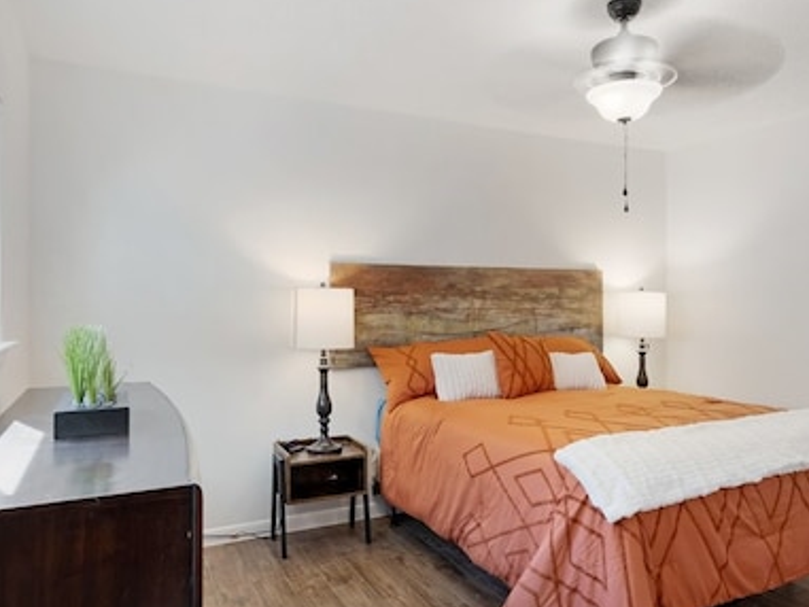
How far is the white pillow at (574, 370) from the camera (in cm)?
381.6
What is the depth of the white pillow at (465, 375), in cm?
349.0
